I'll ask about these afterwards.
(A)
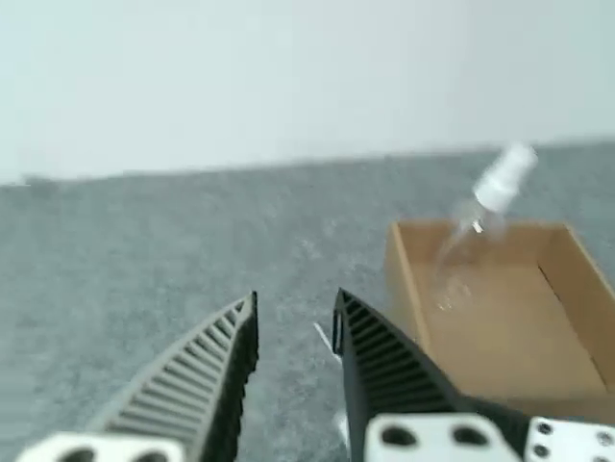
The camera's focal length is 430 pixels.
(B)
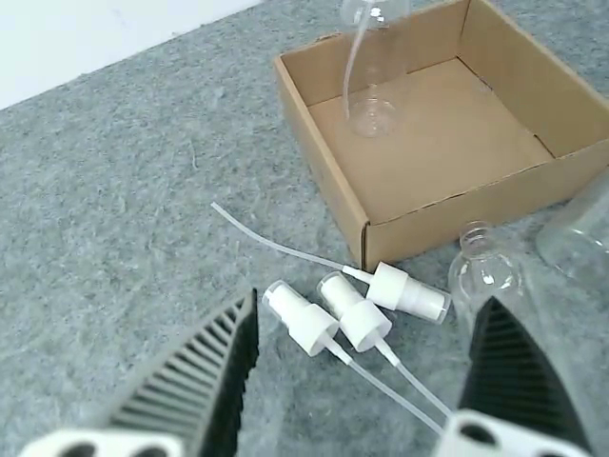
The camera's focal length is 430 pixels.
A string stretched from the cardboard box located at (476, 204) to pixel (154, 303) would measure 0.213 m.
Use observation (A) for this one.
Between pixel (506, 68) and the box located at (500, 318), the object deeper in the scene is pixel (506, 68).
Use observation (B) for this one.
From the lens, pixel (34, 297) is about 0.305 m away.
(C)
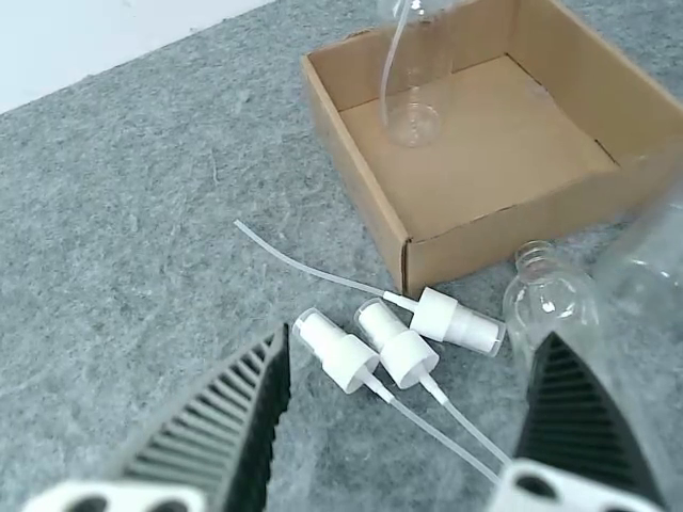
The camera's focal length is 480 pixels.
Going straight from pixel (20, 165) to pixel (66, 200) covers 0.066 m.
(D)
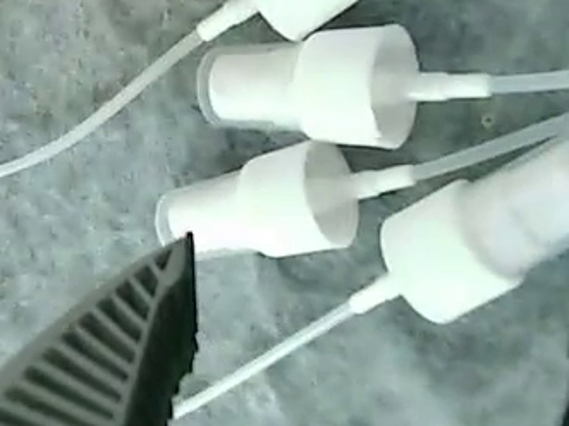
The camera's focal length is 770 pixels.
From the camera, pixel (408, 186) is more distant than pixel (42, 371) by 0.069 m.
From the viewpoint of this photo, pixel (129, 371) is 0.101 m away.
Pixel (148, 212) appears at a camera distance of 0.208 m.
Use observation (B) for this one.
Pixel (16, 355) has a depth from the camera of 0.282 m.
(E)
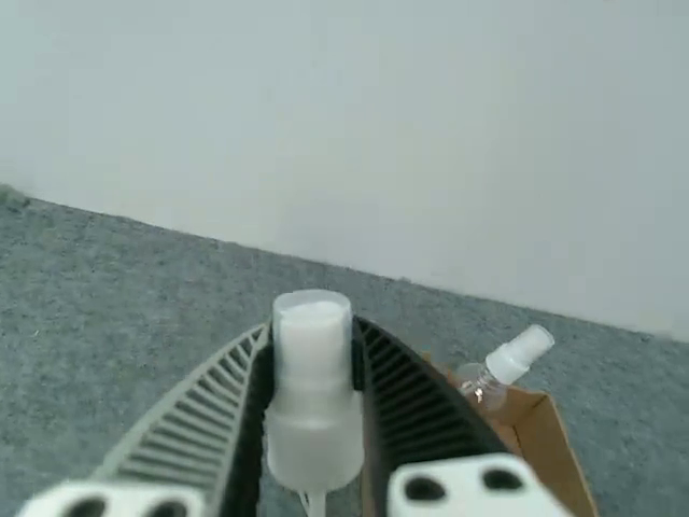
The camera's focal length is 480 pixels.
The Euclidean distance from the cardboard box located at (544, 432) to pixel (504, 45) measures 0.367 m.
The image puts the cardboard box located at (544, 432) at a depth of 0.449 m.
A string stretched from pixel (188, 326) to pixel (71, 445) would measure 0.133 m.
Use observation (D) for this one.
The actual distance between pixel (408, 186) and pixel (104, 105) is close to 0.088 m.
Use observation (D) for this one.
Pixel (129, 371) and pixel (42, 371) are 0.011 m apart.
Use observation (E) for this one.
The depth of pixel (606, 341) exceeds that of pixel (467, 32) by 0.198 m.
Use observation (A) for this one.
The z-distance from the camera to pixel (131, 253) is 0.444 m.
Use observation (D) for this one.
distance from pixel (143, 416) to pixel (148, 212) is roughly 0.113 m
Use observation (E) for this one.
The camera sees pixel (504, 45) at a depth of 0.470 m.
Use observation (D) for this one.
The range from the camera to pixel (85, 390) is 0.097 m.
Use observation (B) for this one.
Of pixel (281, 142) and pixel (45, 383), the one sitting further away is pixel (281, 142).
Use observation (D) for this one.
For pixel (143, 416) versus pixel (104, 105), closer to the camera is pixel (143, 416).
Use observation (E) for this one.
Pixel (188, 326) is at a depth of 0.434 m.
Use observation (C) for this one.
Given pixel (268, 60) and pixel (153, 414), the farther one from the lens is pixel (268, 60).
